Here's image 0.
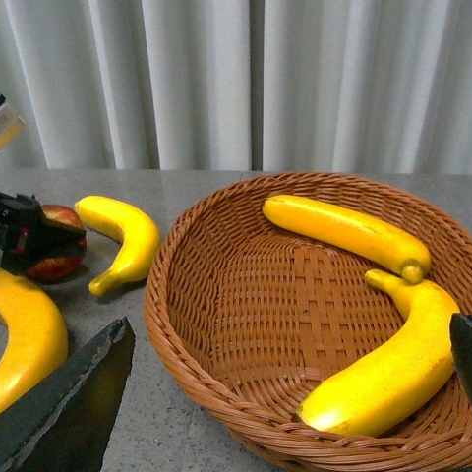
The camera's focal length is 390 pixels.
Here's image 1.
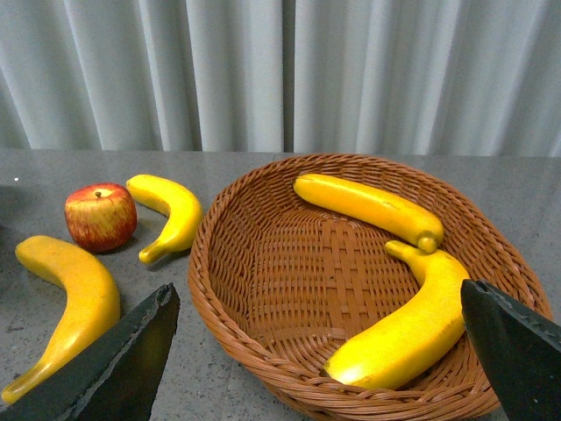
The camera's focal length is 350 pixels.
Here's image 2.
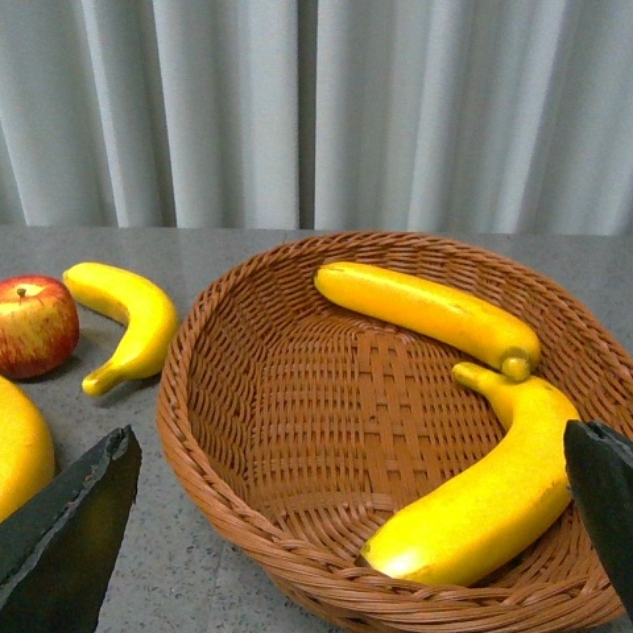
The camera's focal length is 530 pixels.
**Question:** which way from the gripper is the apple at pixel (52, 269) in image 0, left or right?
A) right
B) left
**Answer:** B)

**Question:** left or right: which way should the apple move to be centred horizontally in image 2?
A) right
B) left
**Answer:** A)

